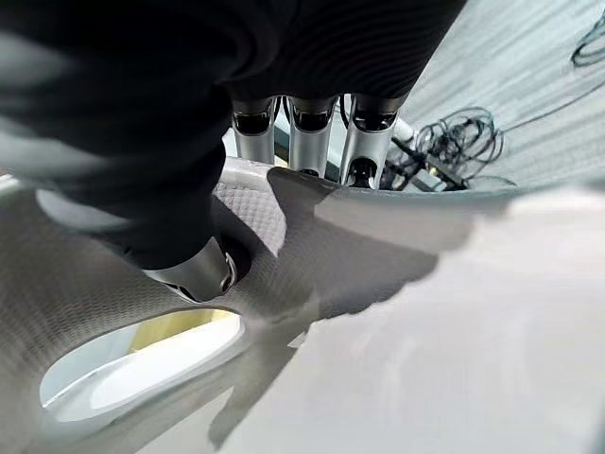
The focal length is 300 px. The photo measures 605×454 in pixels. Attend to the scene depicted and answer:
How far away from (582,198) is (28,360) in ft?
0.547

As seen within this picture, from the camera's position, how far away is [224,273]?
0.096 m

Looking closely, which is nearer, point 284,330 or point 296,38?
point 296,38

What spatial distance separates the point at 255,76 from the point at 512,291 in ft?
0.279

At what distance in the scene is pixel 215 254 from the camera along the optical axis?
3.39 inches

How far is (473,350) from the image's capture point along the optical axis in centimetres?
7.3

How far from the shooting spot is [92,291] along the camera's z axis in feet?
0.316

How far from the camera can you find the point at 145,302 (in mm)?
108

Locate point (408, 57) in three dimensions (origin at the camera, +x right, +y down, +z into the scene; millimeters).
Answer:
(28, -42, 69)

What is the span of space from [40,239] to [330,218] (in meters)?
0.083

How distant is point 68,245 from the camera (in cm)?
8.5

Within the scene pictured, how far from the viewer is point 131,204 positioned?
57mm

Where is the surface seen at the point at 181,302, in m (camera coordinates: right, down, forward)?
(-0.040, 0.023, 0.112)

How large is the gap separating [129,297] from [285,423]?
0.067 meters

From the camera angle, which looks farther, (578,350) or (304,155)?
(304,155)

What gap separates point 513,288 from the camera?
79 millimetres
